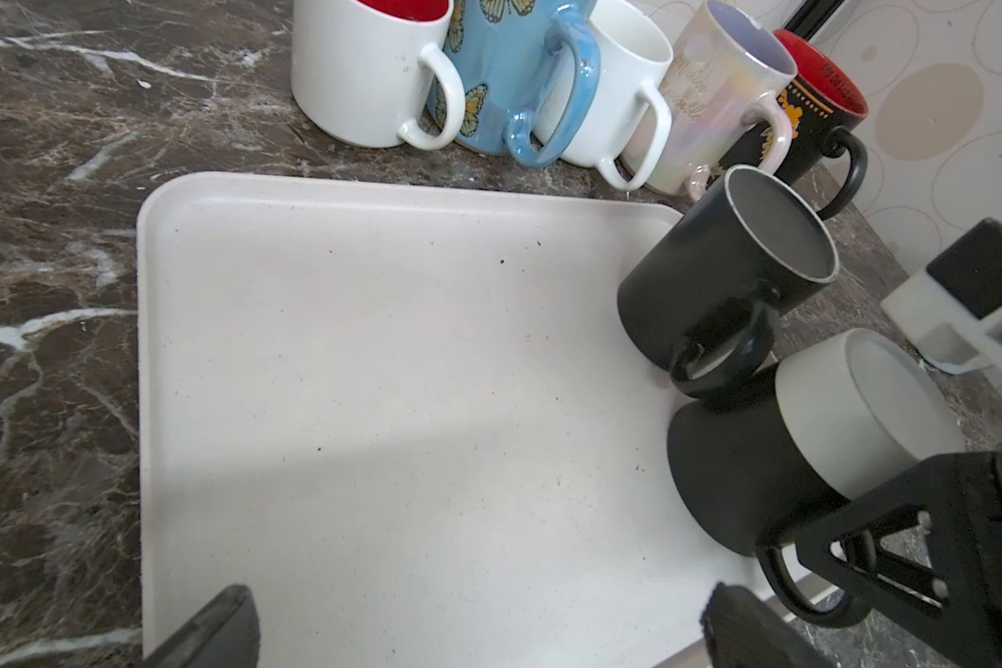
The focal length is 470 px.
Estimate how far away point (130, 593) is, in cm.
15.8
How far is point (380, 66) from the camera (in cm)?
25.8
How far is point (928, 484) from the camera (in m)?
0.168
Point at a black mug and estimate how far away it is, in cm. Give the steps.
Pixel: (745, 255)
Endpoints: (672, 228), (777, 329)
Size in the image = √((777 - 672)² + (329 - 228)²) = 146 px
Physical size ≈ 8.0 cm
Distance = focal length · physical size / size in the image = 470 · 8.0 / 146 = 25.8 cm
